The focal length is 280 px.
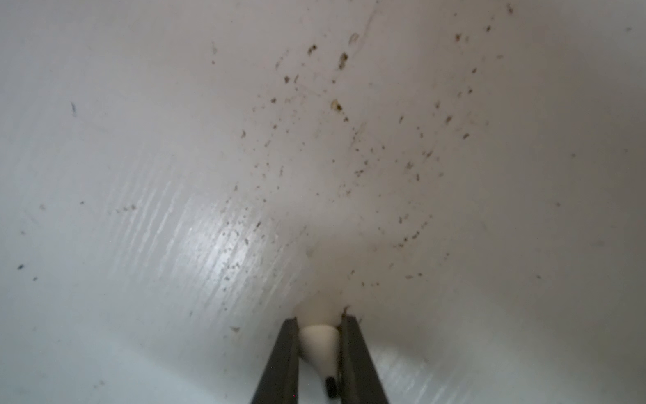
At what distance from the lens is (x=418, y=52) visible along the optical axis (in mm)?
86

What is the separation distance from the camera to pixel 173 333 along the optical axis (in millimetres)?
101

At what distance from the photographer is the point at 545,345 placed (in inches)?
4.05

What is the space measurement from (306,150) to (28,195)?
94mm

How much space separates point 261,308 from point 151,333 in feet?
0.130

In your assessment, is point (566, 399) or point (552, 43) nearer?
point (552, 43)

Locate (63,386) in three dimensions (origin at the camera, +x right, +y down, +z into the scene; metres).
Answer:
(-0.093, 0.061, 0.103)

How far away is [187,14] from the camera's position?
8.2 cm

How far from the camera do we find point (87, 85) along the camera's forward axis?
3.35 inches

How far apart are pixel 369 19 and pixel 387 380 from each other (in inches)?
4.60

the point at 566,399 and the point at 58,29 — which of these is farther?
the point at 566,399

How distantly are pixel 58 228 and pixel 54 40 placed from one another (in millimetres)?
57

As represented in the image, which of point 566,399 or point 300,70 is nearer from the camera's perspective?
point 300,70

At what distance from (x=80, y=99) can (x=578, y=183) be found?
16.6 cm

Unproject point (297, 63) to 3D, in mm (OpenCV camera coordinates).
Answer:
(-8, -42, 86)

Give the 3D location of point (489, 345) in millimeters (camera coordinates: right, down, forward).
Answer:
(58, 47, 103)

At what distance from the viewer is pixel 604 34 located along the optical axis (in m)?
0.086

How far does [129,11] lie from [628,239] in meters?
0.179

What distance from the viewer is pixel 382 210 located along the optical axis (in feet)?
0.311

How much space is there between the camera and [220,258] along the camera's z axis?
0.097m

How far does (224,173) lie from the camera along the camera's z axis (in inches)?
3.59
